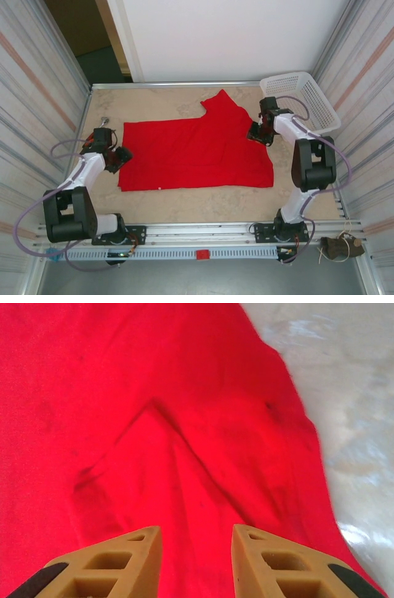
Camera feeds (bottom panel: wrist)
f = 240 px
direct distance the cloth near x=124, y=376–the spot at pixel x=99, y=571	136 millimeters
viewer distance to the spot at pixel x=27, y=558	229 millimeters
camera distance difference the cloth near x=124, y=376 vs the spot at pixel x=367, y=475	28 millimeters
relative depth the spot at pixel x=64, y=546 wrt the spot at pixel x=359, y=467	73 millimeters
the spot at pixel x=51, y=468 minus the spot at pixel x=317, y=412 depth	60 millimeters
depth to the spot at pixel x=99, y=571	61 millimeters
